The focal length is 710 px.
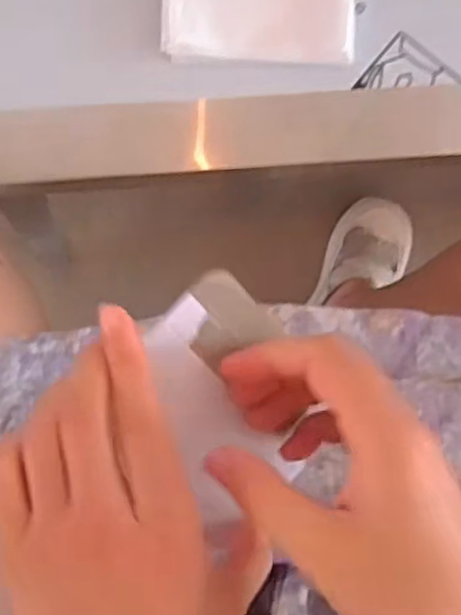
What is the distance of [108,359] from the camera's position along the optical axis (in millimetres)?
263

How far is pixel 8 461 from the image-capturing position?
0.841 ft

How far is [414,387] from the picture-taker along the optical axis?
0.440 m

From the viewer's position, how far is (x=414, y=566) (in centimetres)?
22.8

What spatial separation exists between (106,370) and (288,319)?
25.3cm

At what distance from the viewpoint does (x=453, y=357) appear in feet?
1.482

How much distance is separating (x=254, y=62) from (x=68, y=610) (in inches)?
14.92

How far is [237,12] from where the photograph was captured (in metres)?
0.492

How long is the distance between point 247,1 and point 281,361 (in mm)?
321

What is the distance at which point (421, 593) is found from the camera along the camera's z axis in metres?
0.228

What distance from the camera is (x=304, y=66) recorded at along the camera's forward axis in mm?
499

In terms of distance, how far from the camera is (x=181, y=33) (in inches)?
19.08

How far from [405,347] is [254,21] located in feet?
0.809

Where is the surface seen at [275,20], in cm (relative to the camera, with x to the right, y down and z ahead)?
(3.1, -20.1, 49.4)

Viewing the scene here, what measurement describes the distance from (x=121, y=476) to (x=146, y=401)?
0.028m

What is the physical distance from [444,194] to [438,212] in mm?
27

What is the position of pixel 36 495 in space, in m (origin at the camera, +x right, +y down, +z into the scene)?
(-0.070, 0.068, 0.254)

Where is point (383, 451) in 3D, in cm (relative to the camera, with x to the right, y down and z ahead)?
(5.0, 4.7, 23.6)
